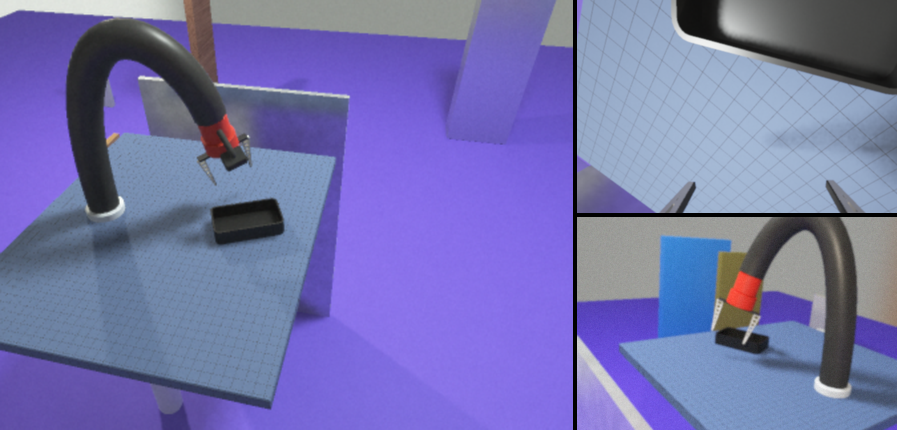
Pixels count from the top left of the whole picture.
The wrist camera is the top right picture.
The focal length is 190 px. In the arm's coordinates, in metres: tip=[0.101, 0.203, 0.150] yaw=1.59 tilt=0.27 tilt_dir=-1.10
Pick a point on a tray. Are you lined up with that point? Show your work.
Tray: pixel (819, 3)
Spot straight below the gripper: (775, 142)
Error right in the image ~ 0.029 m
Error up in the image ~ 0.115 m
Image right, in the arm's axes = (cos(yaw), sin(yaw)) = (cos(1.59), sin(1.59)) = (-0.019, 1.000)
Image up, in the arm's axes = (-sin(yaw), cos(yaw)) = (-1.000, -0.019)
Move = error right * image right + error up * image up = 0.029 * (-0.019, 1.000) + 0.115 * (-1.000, -0.019) = (-0.116, 0.027) m
Target = tip + move = (0.101, 0.203) + (-0.116, 0.027) = (-0.015, 0.230) m
Distance to move = sqrt((-0.116)**2 + 0.027**2) = 0.119 m
Lined up (within 0.02 m)? 0.119 >= 0.02, so no
